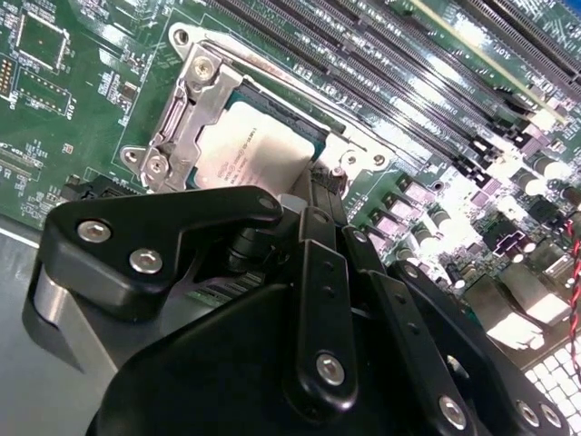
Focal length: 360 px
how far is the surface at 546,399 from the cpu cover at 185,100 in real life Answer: 14.7 cm.
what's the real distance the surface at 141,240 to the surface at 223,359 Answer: 3.0 cm.
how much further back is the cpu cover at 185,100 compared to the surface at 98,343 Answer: 7.4 cm.
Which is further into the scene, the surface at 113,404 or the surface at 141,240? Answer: The surface at 141,240.
